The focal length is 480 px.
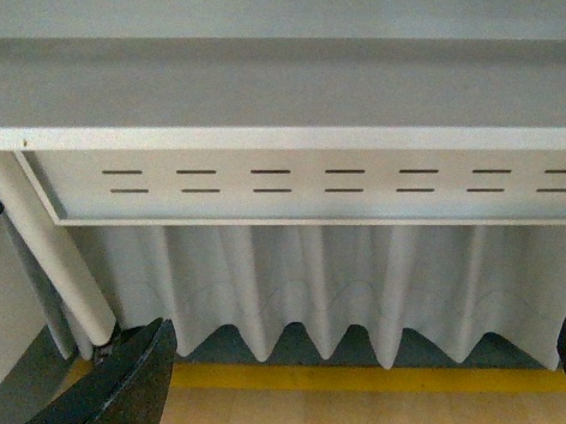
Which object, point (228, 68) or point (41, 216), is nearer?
point (228, 68)

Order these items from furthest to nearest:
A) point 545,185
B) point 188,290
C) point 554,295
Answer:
1. point 188,290
2. point 554,295
3. point 545,185

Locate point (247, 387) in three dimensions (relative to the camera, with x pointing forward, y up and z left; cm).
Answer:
(81.0, -29.8, 5.9)

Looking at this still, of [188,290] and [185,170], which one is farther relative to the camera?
[188,290]

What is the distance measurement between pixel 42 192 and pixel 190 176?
17.4cm

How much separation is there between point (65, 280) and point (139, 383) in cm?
63.3

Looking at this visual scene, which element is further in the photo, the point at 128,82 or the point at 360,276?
the point at 360,276

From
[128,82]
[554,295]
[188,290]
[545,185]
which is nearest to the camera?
[128,82]

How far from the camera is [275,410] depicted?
0.77 m

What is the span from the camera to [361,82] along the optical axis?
474mm

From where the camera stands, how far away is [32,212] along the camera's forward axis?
2.010ft

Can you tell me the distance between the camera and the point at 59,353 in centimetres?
78.2

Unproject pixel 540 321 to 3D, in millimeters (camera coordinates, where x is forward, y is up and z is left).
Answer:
(705, -169, -396)

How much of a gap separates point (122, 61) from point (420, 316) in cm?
58.2

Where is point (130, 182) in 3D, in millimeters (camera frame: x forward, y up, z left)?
(602, 36, 187)

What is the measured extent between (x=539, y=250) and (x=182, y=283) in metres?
0.54

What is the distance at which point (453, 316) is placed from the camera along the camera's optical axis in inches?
29.37

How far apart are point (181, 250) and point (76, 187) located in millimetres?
195

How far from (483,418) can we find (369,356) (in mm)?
209

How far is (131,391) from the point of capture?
0.266ft

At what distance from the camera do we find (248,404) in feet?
2.56

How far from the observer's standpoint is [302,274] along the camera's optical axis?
2.478 ft

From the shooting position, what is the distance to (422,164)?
0.56 metres
